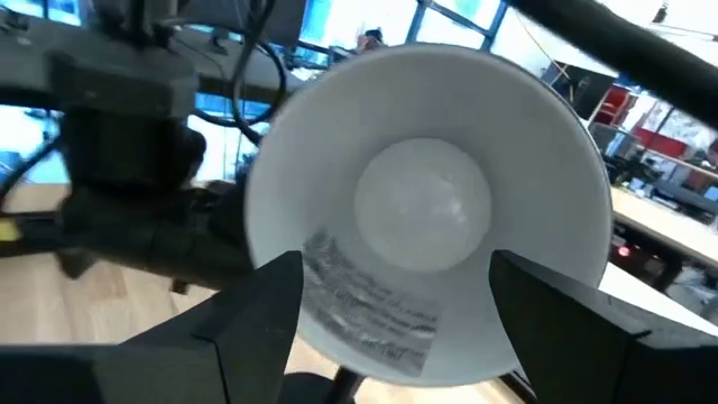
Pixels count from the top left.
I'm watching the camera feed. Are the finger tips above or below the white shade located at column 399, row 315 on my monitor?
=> Above.
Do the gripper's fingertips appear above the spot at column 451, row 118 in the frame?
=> No.
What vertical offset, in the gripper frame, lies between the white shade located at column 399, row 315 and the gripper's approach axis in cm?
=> 4.9 centimeters down.
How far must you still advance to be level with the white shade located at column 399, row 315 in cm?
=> 4.0 centimeters.
